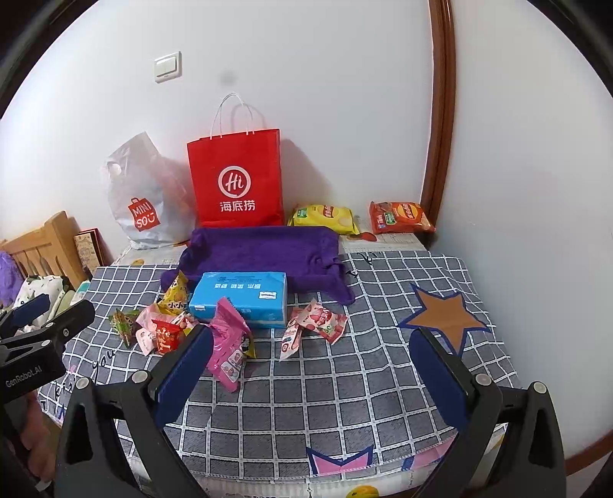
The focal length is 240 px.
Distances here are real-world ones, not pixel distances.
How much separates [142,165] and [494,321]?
93.3cm

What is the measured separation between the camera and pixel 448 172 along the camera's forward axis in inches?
23.78

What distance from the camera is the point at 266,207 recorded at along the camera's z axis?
23.18 inches

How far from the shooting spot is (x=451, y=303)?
0.413m

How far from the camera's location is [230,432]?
0.752 feet

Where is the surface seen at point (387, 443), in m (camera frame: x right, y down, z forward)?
(0.094, 0.227, 0.216)

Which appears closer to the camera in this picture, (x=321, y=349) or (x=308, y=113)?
(x=321, y=349)

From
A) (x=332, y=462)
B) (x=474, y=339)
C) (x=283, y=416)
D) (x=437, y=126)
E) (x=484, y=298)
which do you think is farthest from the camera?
(x=437, y=126)

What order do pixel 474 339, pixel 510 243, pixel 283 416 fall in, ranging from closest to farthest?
pixel 283 416 < pixel 474 339 < pixel 510 243

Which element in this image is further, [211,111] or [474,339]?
[211,111]

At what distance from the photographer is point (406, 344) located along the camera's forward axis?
0.344m

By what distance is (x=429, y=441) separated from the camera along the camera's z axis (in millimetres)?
207

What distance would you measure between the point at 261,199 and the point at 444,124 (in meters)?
0.588

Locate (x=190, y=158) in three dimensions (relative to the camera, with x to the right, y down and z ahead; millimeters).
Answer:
(-301, -257, 495)

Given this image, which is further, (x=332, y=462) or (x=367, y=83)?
(x=367, y=83)

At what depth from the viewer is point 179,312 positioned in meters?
0.365

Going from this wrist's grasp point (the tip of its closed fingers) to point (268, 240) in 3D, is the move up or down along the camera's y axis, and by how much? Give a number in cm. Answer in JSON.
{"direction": "up", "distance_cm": 8.8}

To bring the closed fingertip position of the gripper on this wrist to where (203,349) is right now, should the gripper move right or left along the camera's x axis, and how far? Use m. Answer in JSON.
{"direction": "left", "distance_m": 0.050}

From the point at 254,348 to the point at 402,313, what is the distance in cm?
26.3

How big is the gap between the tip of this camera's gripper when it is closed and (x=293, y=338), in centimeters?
21.2

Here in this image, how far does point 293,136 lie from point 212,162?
9.35 inches

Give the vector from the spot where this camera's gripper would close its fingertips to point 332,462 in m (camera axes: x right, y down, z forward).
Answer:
(0.024, 0.204, 0.075)

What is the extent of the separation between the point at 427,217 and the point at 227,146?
0.658 meters

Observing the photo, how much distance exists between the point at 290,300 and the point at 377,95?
1.976 feet

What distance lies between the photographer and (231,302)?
1.143 feet

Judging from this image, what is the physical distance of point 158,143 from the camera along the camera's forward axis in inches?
21.47

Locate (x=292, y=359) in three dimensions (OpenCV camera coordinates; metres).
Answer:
(-0.028, 0.147, 0.328)
